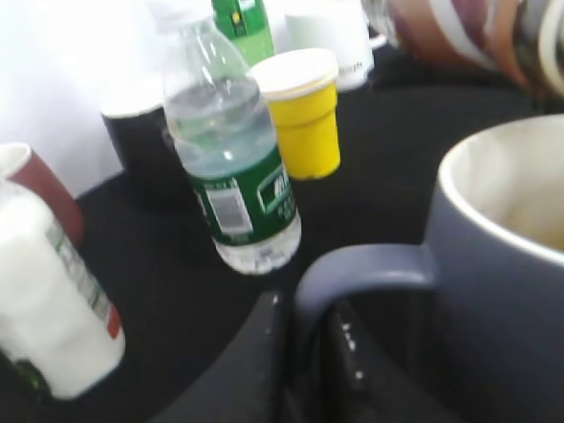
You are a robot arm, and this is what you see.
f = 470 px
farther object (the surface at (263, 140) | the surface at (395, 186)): The surface at (395, 186).
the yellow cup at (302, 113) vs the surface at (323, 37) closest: The yellow cup at (302, 113).
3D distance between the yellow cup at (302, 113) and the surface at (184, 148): 11.4 centimetres.
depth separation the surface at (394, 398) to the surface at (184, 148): 19.1 centimetres.
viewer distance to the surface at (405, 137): 39.5 centimetres.
